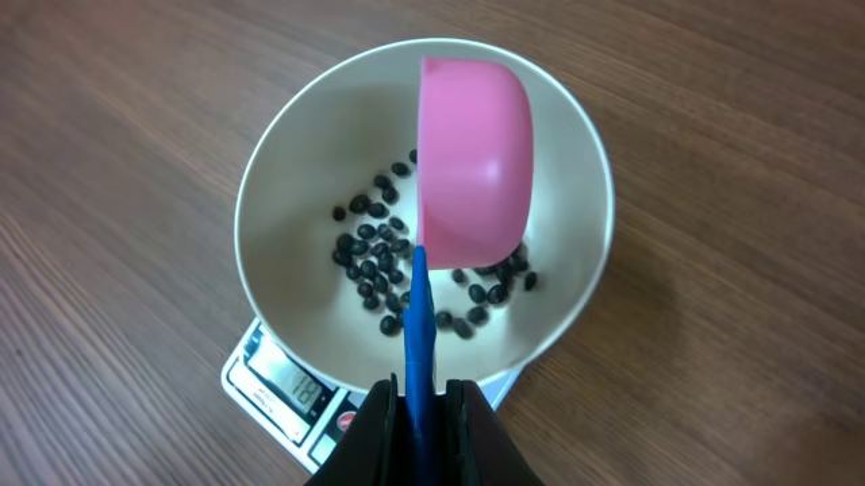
Vertical direction of the white scale seen at x=299, y=405 from the pink scoop seen at x=476, y=150 in the frame: down
The position of the white scale seen at x=299, y=405, relative to the white bowl seen at x=341, y=132 in the camera's left/right, up/down and forward/back directions, is 28 mm to the left, 158 mm down and 16 mm forward.
The pink scoop seen at x=476, y=150 is placed, relative to the white bowl seen at x=341, y=132, to the right in this shot.
the depth move for the pink scoop seen at x=476, y=150 to reach the white bowl seen at x=341, y=132, relative to the camera, is farther
Camera depth of the blue handle seen at x=415, y=332 relative to the white scale seen at x=299, y=405: closer.
The vertical direction in the picture that takes the pink scoop seen at x=476, y=150 to the blue handle seen at x=415, y=332 is down.
